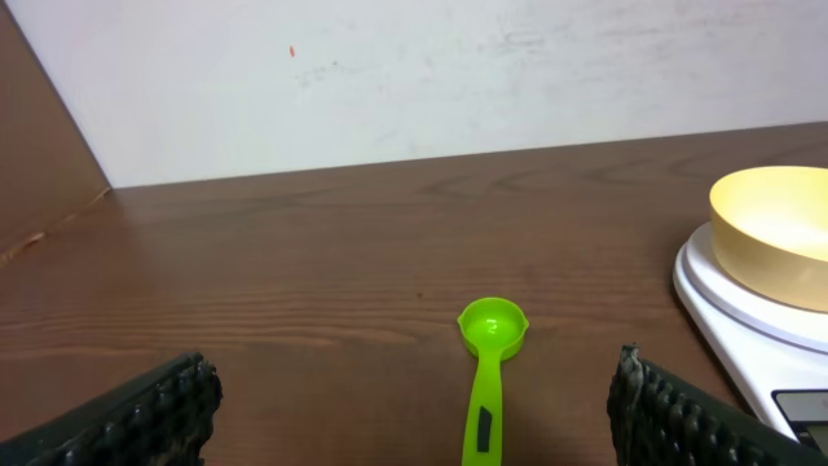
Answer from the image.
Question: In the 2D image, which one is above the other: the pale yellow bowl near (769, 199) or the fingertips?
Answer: In the 2D image, the pale yellow bowl near (769, 199) is above the fingertips.

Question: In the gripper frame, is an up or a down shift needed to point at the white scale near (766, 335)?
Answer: Move the gripper down.

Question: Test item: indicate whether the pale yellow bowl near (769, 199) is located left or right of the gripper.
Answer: Right for the pale yellow bowl.

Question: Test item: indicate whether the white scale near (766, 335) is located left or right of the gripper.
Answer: Right for the white scale.

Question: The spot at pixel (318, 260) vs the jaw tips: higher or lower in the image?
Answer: The spot at pixel (318, 260) is higher in the image.

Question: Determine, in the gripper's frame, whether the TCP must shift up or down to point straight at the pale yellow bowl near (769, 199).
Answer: Shift down.

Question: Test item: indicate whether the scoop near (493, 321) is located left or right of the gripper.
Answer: Right for the scoop near (493, 321).

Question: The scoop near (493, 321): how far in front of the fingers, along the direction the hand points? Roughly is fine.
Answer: Approx. 17 centimetres.

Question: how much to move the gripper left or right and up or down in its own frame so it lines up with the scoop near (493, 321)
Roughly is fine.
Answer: Go 6 centimetres to the right and 12 centimetres down.

